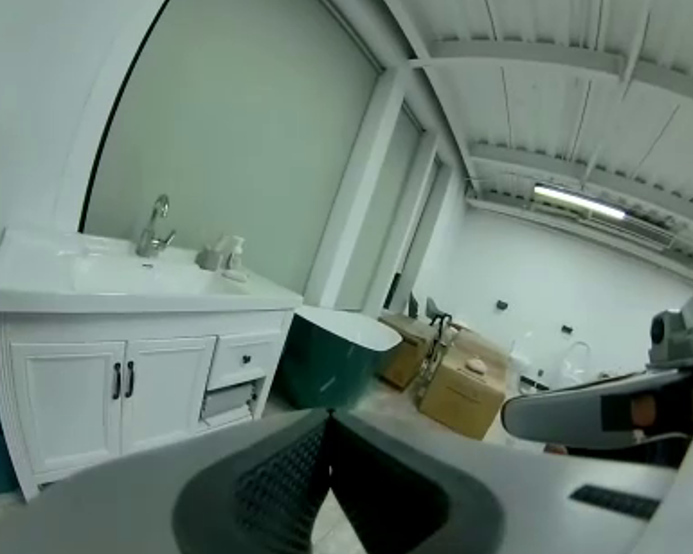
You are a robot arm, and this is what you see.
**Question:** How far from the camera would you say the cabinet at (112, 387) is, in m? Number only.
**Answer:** 0.559

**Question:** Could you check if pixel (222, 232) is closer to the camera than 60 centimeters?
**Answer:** No

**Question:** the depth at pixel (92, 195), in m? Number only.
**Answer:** 0.803

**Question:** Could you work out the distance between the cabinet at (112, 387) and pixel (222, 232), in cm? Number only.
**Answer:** 98.0

